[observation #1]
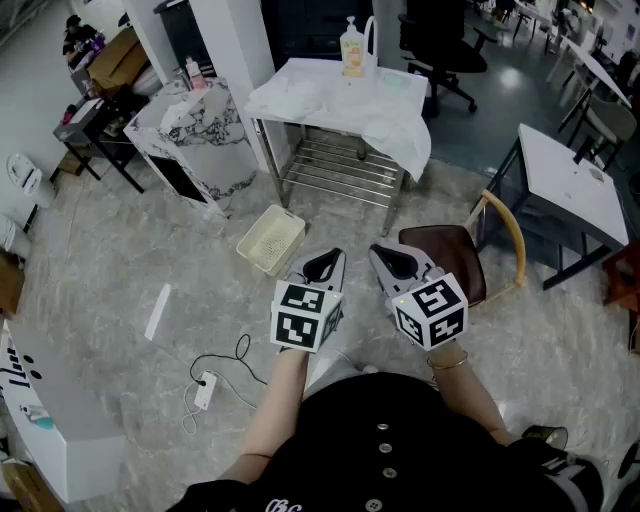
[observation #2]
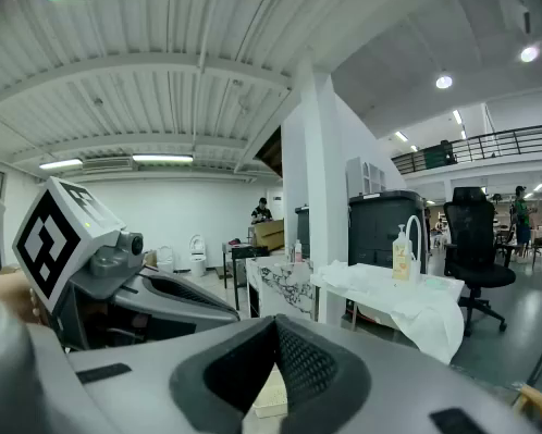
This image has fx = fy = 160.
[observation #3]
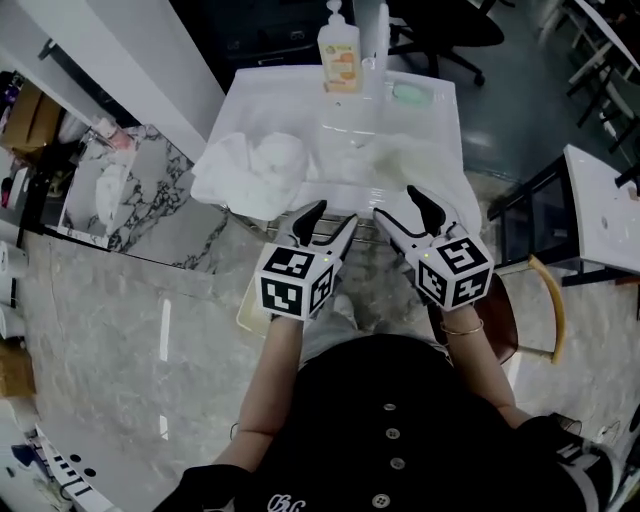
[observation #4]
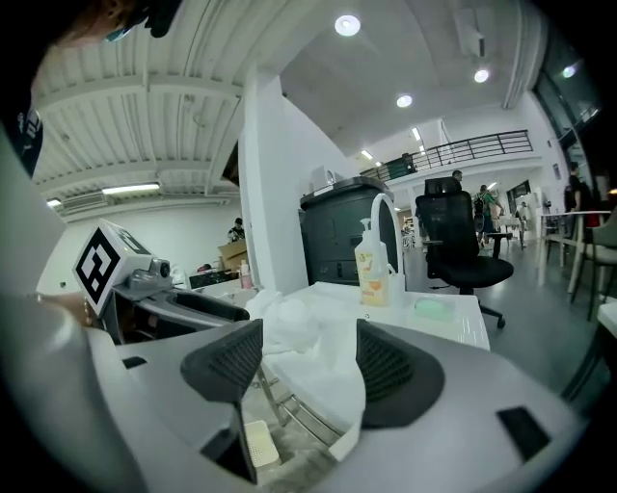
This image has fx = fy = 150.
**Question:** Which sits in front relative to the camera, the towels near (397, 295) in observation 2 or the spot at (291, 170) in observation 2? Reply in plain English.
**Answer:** The towels near (397, 295) in observation 2 is nearer.

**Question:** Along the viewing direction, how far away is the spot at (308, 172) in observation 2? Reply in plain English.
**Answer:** That's 1.37 m.

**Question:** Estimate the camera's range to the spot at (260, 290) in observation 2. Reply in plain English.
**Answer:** Looks like 1.14 m.

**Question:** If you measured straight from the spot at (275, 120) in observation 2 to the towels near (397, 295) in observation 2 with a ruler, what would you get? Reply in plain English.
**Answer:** That's roughly 2.49 m.

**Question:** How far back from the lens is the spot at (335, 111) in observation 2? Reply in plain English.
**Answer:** Depth: 1.33 m.

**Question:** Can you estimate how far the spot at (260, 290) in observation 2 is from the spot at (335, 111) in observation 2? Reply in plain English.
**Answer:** My estimate is 1.66 m.

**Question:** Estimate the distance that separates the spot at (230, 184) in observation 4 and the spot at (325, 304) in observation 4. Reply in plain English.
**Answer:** The distance is about 3.47 m.

